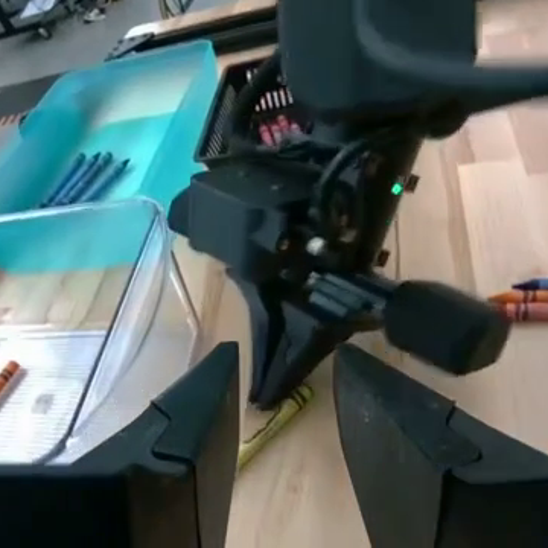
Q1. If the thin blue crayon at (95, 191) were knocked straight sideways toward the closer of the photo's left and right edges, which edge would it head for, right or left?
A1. left

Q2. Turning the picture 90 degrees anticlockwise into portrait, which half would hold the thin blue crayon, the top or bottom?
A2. bottom

